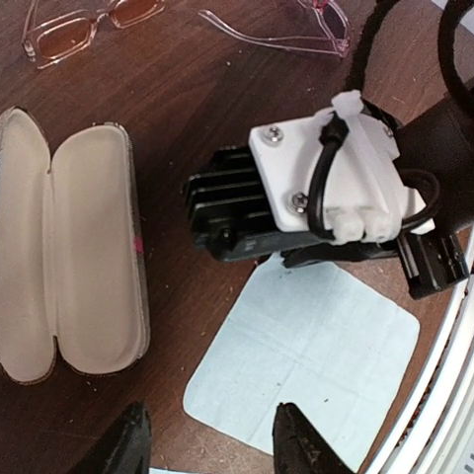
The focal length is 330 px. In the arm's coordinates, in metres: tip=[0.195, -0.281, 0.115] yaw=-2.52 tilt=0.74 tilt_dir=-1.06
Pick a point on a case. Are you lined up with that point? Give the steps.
Case: pixel (59, 266)
Spot straight below the gripper: (194, 385)
Error right in the image: about -0.087 m
Error up in the image: about 0.070 m
Image right, in the arm's axes = (cos(yaw), sin(yaw)) = (cos(-2.52), sin(-2.52)) = (-0.813, -0.582)
Image up, in the arm's axes = (-sin(yaw), cos(yaw)) = (0.582, -0.813)
Move = error right * image right + error up * image up = -0.087 * (-0.813, -0.582) + 0.070 * (0.582, -0.813) = (0.111, -0.006) m
New position = tip + move = (0.195, -0.281) + (0.111, -0.006) = (0.306, -0.287) m
Distance to move = sqrt(0.111^2 + (-0.006)^2) = 0.111 m
Lined up (within 0.02 m)? 0.111 >= 0.02, so no
